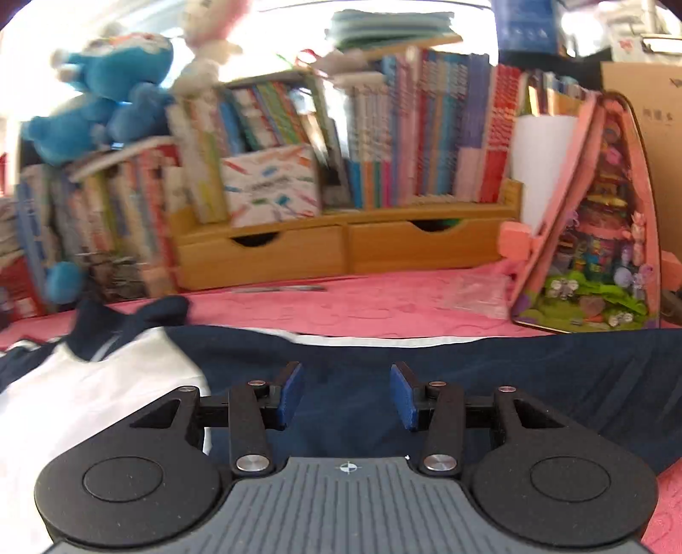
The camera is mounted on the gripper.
Using depth, how far is point x=519, y=301 from point x=311, y=442? [inches] Number only.
9.4
Along the viewing direction, how far away is point x=297, y=535? [inches] Number only.
1.5
Next: point x=232, y=180 or point x=241, y=412, which is closer to the camera?
point x=241, y=412
